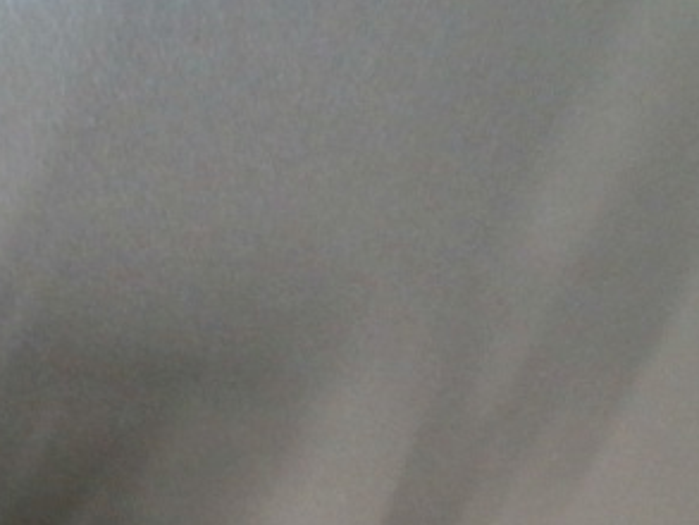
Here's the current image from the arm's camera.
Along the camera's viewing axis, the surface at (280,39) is 14.7cm out.
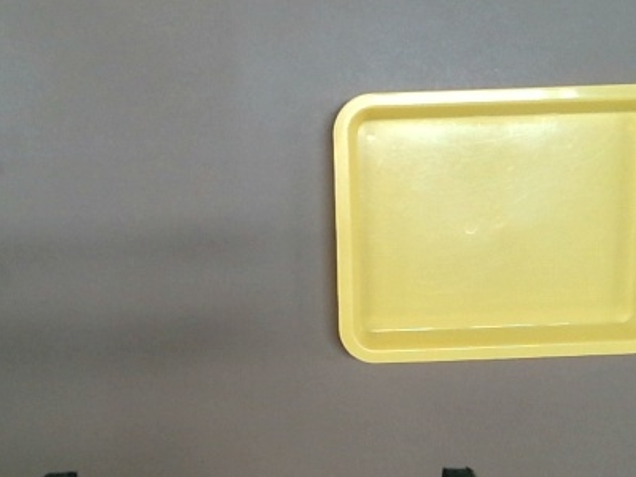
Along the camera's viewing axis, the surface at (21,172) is 60.9cm out.
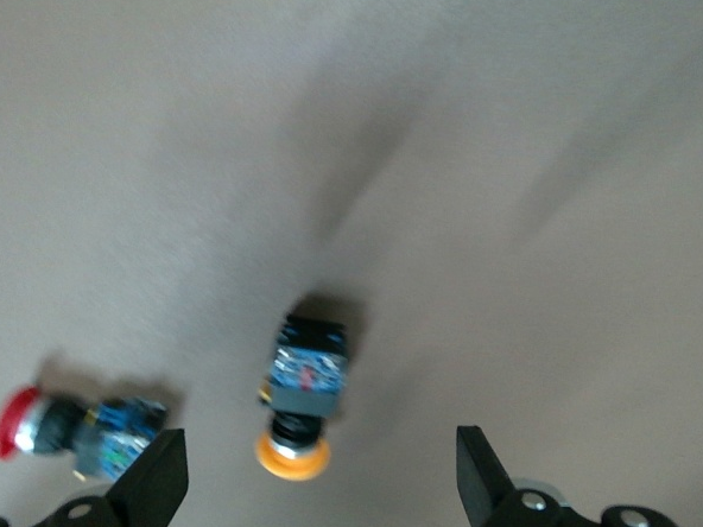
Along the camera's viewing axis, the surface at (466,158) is 20.2cm out.
